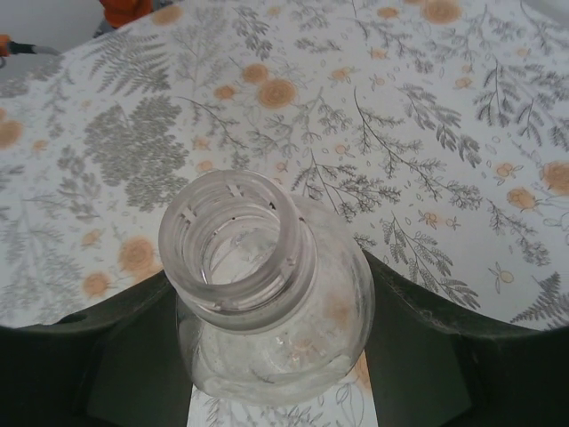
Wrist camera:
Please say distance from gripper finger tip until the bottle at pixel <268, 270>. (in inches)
2.2in

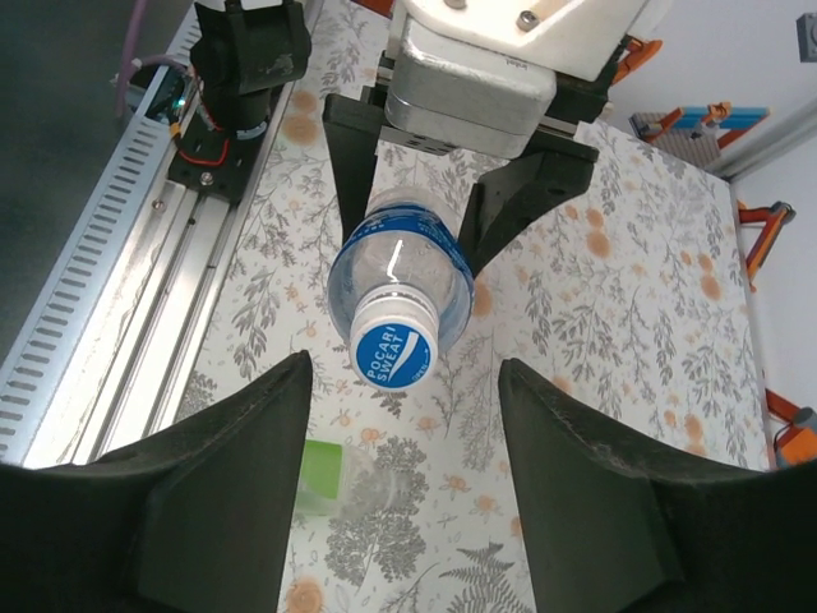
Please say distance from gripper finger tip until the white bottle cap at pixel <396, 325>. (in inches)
0.7in

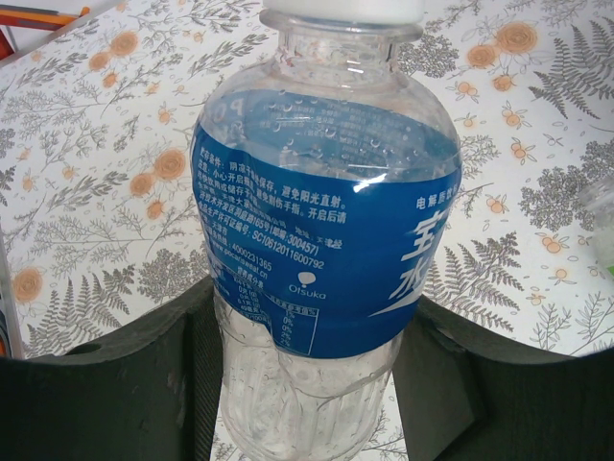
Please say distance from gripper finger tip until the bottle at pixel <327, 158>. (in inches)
3.3in

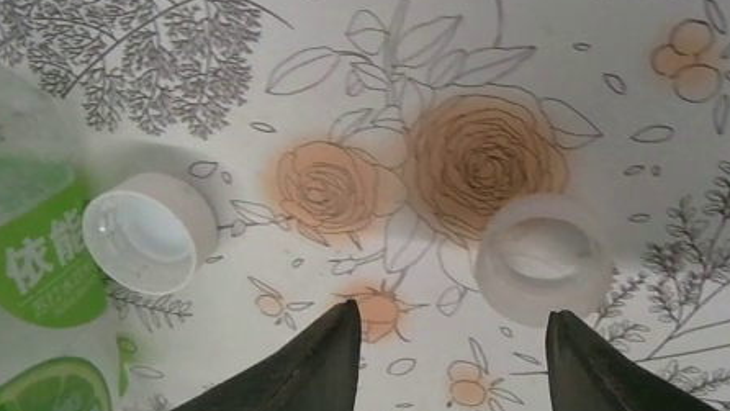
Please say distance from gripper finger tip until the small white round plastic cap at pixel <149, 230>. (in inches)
3.5in

